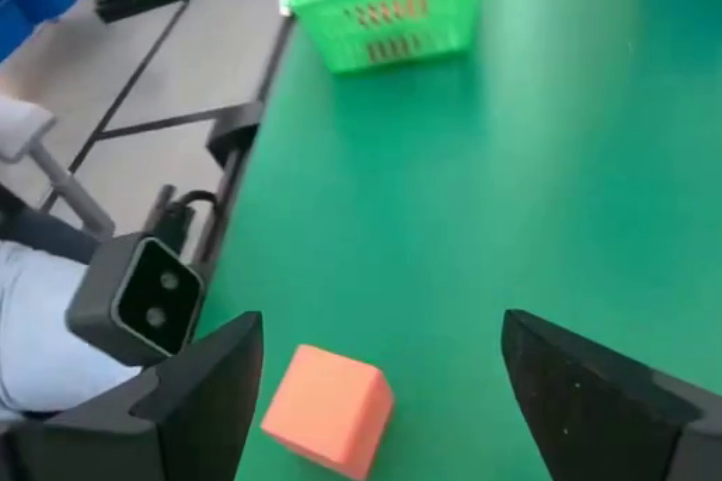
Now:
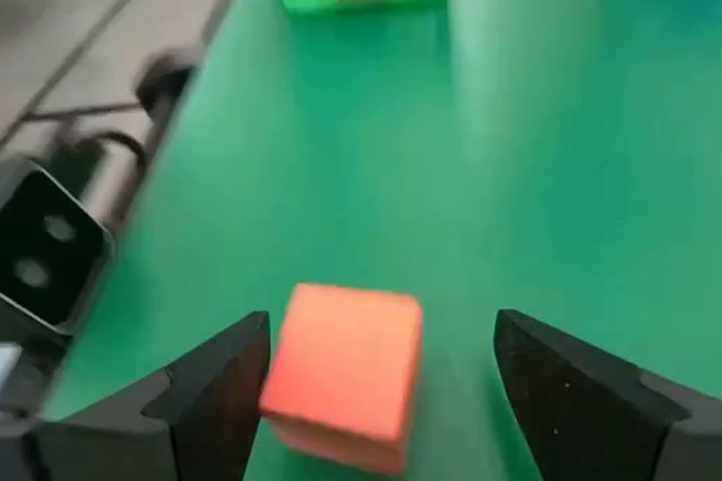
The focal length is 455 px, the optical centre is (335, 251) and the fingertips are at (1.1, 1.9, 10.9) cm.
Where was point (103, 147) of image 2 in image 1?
[190, 208]
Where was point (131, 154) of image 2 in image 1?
[209, 207]
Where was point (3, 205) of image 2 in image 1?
[133, 271]
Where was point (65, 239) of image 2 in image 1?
[172, 287]
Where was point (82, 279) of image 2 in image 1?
[185, 316]
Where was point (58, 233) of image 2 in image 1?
[168, 284]
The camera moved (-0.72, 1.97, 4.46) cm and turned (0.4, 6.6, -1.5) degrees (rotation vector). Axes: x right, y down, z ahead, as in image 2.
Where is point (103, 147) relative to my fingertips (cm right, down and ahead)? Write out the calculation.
Same point in image 1: (190, 208)
Lens distortion: small
Without the rotation = (190, 208) rotated by (-0.4, -6.6, 1.5) degrees = (131, 205)
Shift in y = 205 − 147 = 58 px
Pixels from centre = 205 − 251 = -46 px
Depth = (focal length × move down − pixels from centre × move ahead) ÷ shift = (455 × 1.97 − (-46) × 4.46) ÷ 58 = (896.35 − (-205.16)) ÷ 58 = 1101.51 ÷ 58 = 19.0 cm
Right of the camera = (x − centre x) × depth ÷ focal length = (103 − 335) × 19.0 ÷ 455 = -9.7 cm
Down from the camera = (y − centre y) × depth ÷ focal length = (147 − 251) × 19.0 ÷ 455 = -4.3 cm
From the fingertips = (right, down, depth) − fingertips = (-9.7, -4.3, 19.0) − (1.1, 1.9, 10.9) = (-10.8, -6.2, 8.1) cm
If I closed now, would that point be between the fingertips? no
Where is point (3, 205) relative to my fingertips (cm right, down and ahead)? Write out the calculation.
Same point in image 1: (133, 271)
Lens distortion: small
Without the rotation = (133, 271) rotated by (-0.4, -6.6, 1.5) degrees = (66, 269)
Shift in y = 269 − 205 = 64 px
Pixels from centre = 269 − 251 = 18 px
Depth = (focal length × move down − pixels from centre × move ahead) ÷ shift = (455 × 1.97 − 18 × 4.46) ÷ 64 = (896.35 − 80.28) ÷ 64 = 816.07 ÷ 64 = 12.8 cm
Right of the camera ≈ -9.5 cm
Down from the camera ≈ -1.3 cm
From the fingertips = (right, down, depth) − fingertips = (-9.5, -1.3, 12.8) − (1.1, 1.9, 10.9) = (-10.6, -3.2, 1.9) cm
If I closed now, would that point be between the fingertips? no
